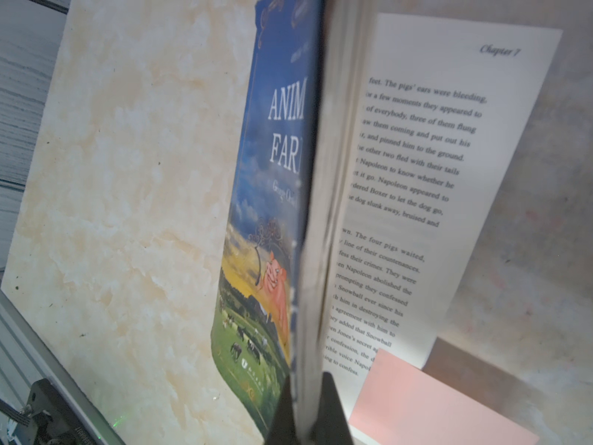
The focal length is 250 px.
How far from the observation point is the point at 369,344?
0.16 meters

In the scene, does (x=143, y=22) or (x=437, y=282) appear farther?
(x=143, y=22)

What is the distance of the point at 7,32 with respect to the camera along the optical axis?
11.66 inches

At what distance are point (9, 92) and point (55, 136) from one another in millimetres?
76

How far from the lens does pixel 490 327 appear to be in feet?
0.43

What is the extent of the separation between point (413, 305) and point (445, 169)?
3.04 inches

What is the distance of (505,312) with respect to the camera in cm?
13.0

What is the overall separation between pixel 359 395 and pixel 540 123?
17.8 cm

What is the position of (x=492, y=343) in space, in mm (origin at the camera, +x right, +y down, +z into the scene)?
(107, 62, 131)

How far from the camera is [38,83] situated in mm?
325

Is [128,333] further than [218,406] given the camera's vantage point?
Yes

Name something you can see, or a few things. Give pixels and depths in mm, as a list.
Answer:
- sticky note (432, 404): 140 mm

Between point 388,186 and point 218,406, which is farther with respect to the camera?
point 218,406

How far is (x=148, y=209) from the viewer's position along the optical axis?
241mm

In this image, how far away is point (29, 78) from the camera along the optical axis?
1.046 ft

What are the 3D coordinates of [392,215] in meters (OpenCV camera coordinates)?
(0.060, -0.004, 0.154)

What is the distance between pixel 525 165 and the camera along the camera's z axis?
0.427ft

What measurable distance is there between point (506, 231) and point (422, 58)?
0.10 m
